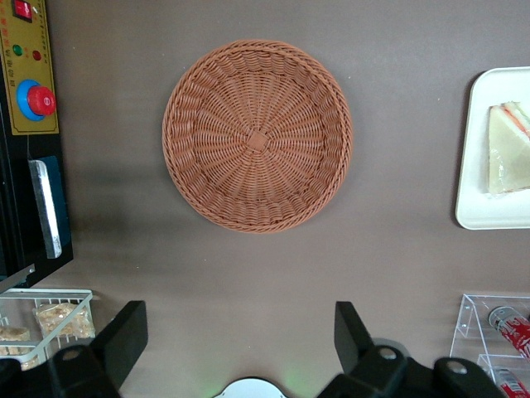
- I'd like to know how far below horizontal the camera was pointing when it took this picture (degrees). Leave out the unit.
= 74
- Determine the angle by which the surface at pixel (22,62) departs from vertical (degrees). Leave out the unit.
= 1
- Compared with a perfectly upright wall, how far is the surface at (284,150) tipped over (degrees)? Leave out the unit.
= 89
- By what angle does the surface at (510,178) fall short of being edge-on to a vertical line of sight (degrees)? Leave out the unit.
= 17
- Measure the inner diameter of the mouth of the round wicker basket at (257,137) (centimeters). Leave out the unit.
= 27.2
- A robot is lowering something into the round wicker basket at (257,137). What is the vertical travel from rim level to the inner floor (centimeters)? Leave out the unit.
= 4.5
